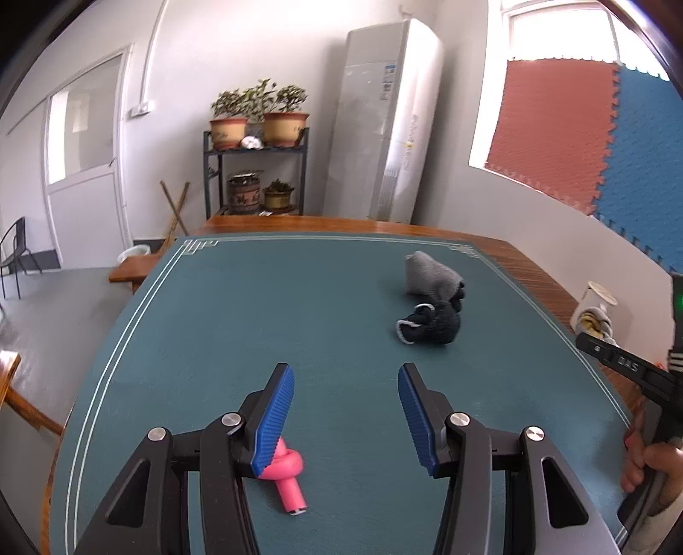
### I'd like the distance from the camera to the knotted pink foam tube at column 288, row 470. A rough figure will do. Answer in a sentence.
The knotted pink foam tube at column 288, row 470 lies at roughly 6 inches from the camera.

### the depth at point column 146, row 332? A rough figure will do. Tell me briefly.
The depth of point column 146, row 332 is 11 inches.

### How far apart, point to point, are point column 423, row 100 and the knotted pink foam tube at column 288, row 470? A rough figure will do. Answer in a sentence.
Point column 423, row 100 and the knotted pink foam tube at column 288, row 470 sit about 59 inches from each other.

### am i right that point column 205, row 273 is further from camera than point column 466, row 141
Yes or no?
No.

